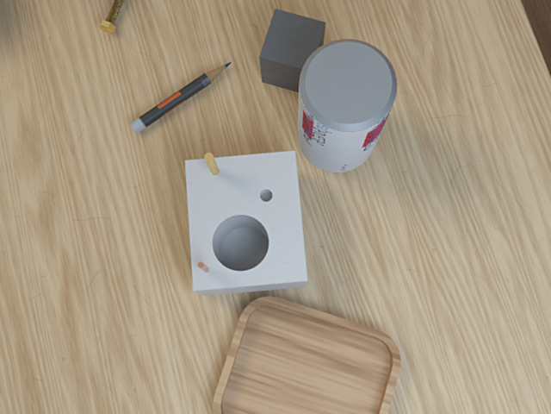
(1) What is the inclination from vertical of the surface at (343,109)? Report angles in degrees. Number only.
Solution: 90
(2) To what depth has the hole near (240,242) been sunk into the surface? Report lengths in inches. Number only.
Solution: 2.2
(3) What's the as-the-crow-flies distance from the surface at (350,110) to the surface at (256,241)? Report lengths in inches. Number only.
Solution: 6.0
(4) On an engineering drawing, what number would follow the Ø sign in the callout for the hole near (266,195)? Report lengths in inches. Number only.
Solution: 0.4
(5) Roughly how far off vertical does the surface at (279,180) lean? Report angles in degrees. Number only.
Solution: 90
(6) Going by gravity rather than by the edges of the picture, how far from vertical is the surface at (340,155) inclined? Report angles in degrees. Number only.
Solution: 0
